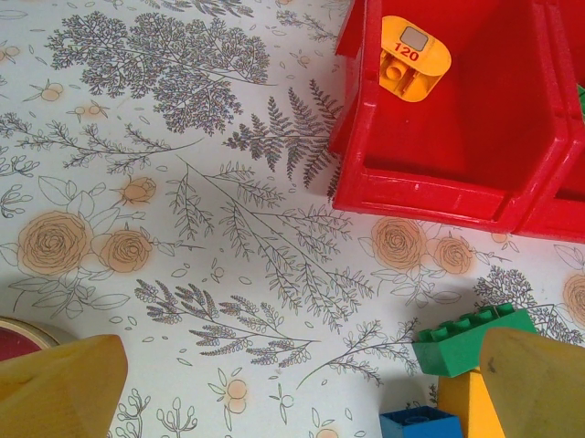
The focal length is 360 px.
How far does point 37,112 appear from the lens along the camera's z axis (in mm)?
232

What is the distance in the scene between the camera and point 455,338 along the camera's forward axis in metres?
0.20

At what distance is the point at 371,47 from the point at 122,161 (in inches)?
6.63

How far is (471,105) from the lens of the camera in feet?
0.91

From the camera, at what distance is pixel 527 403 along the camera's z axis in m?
0.08

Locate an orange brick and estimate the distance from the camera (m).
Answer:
(413, 57), 0.256 m

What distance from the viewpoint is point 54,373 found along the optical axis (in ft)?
0.23

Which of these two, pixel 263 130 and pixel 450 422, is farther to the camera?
pixel 263 130

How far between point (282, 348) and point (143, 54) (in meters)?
0.23

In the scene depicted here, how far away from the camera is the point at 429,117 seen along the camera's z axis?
0.28 m

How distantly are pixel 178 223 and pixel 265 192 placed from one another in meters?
0.06

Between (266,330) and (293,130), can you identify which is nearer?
(266,330)

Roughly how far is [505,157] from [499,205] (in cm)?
3.5

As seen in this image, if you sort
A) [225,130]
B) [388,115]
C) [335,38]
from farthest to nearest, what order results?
[335,38], [388,115], [225,130]

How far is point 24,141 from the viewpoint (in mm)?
224

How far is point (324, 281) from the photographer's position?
0.23 m

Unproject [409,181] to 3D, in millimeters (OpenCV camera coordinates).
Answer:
(68, -23, 210)

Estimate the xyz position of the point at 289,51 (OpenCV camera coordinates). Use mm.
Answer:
(-5, -134, 283)
